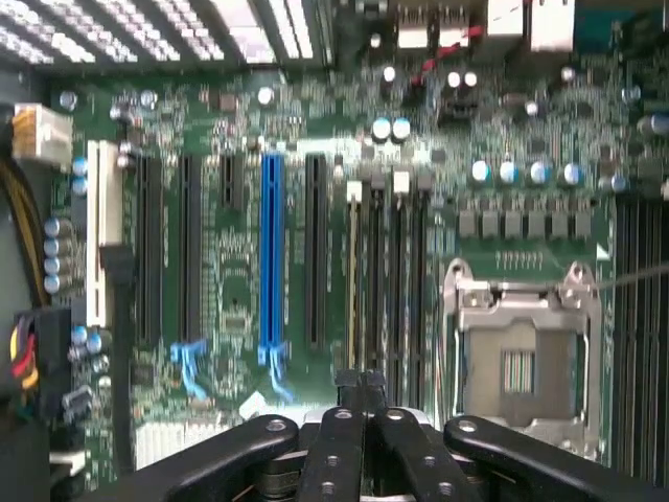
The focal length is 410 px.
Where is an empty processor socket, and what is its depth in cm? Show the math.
Location: (518, 355)
Edge pixels: (456, 355), (600, 358)
Apparent size = sqrt((600 - 456)**2 + (358 - 355)**2) = 144 px
True size ~ 6.7 cm
Distance = focal length * true size / apparent size = 410 * 6.7 / 144 = 19.1 cm
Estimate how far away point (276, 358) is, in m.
0.186
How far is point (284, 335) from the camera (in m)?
0.200
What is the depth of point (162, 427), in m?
0.197
